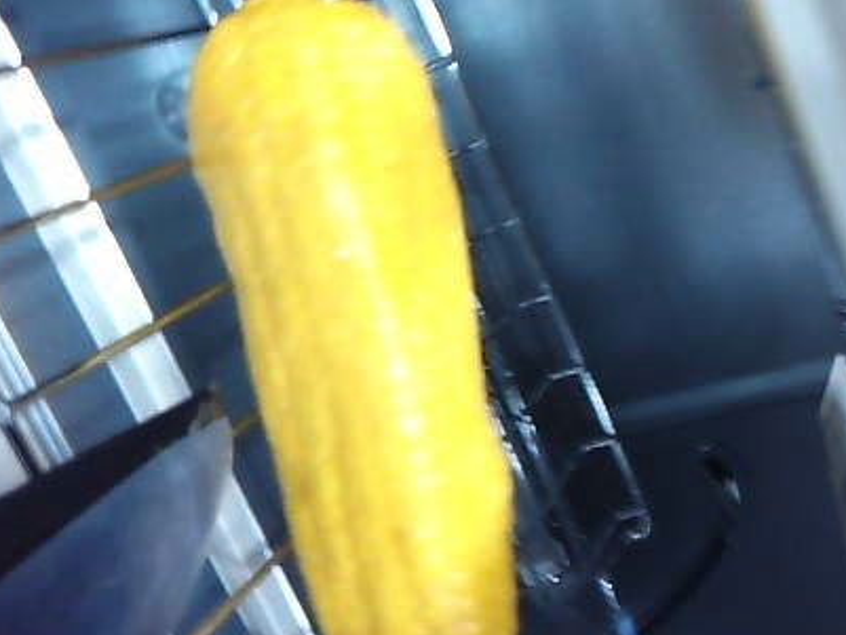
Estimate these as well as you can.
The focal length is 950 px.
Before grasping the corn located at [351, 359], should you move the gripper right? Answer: no
